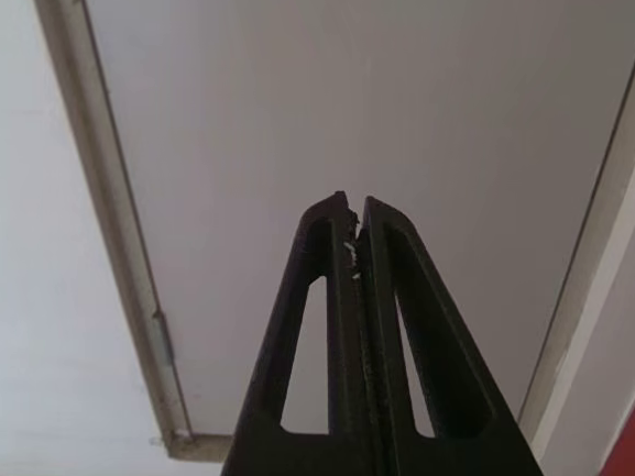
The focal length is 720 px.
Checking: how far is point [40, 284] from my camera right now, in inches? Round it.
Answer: 34 in
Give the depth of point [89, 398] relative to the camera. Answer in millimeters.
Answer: 1021 mm
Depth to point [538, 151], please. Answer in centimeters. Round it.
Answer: 73 cm
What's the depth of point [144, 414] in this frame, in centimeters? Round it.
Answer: 104 cm
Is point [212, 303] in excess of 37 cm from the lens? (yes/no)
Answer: yes
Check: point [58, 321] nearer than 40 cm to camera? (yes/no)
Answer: no
